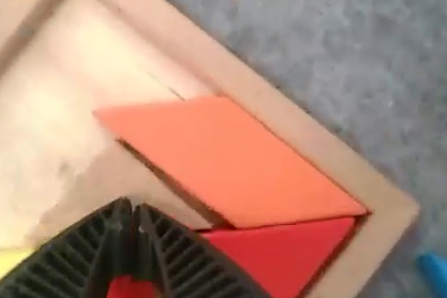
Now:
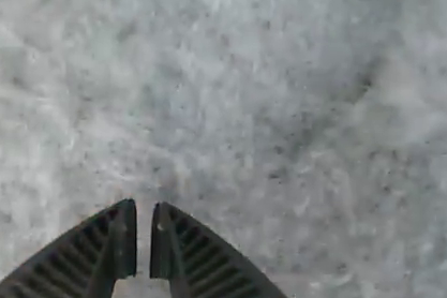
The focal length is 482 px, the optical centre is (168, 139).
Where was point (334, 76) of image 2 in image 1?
out of view
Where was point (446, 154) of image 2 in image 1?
out of view
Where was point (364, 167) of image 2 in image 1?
out of view
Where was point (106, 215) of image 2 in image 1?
on the gripper
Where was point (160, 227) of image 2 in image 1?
on the gripper
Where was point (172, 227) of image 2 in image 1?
on the gripper
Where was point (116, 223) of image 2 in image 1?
on the gripper
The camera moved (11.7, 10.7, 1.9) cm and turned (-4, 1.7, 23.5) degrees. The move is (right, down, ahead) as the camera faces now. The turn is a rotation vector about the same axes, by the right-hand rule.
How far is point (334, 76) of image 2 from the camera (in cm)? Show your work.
In image 1: out of view, so can't triangulate
Estimated depth: about 13.6 cm
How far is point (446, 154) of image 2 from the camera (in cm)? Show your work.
In image 1: out of view, so can't triangulate
Estimated depth: about 14.1 cm
